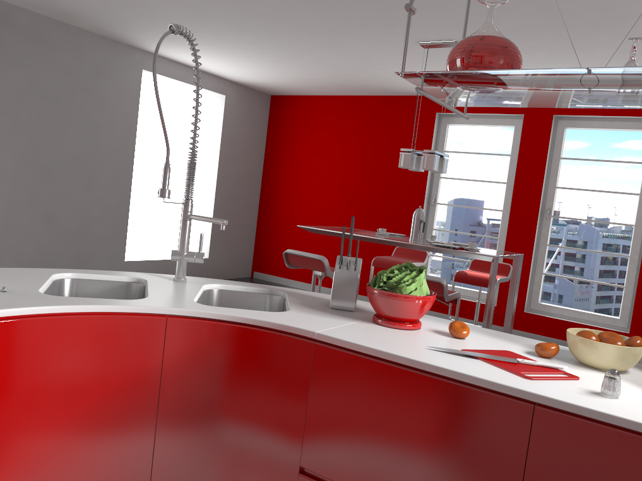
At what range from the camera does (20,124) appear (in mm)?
5048

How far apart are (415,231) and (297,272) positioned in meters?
3.31

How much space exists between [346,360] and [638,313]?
493 centimetres

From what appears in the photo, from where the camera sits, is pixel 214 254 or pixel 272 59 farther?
pixel 214 254

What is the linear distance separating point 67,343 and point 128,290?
0.55 m

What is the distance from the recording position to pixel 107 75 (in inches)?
224

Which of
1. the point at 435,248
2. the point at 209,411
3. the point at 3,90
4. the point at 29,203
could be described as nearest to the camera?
the point at 209,411

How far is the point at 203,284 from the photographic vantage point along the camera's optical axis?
212cm

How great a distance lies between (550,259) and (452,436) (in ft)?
16.7

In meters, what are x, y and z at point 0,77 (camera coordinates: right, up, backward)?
(-2.77, 1.41, -4.85)

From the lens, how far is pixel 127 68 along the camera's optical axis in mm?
5889

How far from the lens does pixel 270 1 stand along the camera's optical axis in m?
3.99

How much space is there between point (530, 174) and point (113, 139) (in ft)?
14.5

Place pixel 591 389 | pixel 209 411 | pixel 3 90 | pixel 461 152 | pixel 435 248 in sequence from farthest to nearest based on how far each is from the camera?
pixel 461 152 → pixel 3 90 → pixel 435 248 → pixel 209 411 → pixel 591 389

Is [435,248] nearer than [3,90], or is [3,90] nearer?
[435,248]

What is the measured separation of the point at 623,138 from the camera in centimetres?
560

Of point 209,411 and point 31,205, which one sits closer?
point 209,411

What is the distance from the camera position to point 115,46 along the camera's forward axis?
18.8ft

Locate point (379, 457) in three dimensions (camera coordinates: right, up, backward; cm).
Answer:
(15, -57, -148)

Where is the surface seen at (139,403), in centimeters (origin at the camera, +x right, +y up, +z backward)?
(-54, -49, -167)

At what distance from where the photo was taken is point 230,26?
15.5ft

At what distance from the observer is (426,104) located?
6608 millimetres

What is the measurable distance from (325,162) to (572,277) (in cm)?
331
